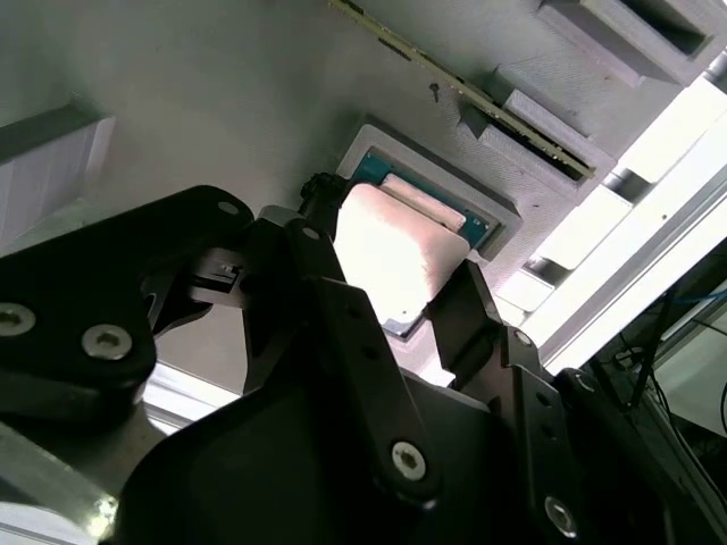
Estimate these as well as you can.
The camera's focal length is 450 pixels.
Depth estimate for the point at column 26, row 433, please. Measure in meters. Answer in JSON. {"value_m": 0.058}
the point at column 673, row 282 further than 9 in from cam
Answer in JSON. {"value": false}
